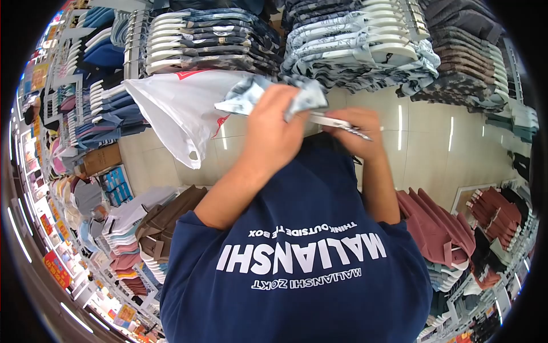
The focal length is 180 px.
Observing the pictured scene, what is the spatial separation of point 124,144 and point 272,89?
111.82 inches

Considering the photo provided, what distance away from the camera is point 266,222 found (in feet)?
0.830

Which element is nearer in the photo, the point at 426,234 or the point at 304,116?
the point at 304,116

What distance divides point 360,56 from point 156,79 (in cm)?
43.7

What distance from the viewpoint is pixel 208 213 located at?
11.95 inches

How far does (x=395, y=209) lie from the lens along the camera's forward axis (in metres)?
0.327

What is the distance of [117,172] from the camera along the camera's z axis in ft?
6.666

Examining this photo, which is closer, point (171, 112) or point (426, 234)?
point (171, 112)

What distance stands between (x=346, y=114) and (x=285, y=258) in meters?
0.234

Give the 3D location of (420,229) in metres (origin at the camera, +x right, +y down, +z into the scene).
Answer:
(0.729, 0.276, 0.624)

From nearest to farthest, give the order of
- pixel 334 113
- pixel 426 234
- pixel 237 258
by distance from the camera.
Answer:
pixel 237 258, pixel 334 113, pixel 426 234

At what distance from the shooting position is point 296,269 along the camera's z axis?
0.184 meters

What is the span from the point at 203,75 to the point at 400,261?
57.1cm

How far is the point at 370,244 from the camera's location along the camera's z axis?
0.208m

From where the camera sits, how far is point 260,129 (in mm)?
214

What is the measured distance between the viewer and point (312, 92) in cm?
20.4

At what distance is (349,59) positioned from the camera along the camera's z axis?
1.027 ft

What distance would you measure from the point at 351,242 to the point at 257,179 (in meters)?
0.159

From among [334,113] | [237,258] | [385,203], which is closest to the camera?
[237,258]

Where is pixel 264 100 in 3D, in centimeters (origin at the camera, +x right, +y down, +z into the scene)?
(-1.3, -9.6, 21.7)

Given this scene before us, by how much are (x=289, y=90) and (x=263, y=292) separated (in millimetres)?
244

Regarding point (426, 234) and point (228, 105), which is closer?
point (228, 105)

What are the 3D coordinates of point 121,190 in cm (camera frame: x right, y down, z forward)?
(-245.5, 25.2, 201.9)
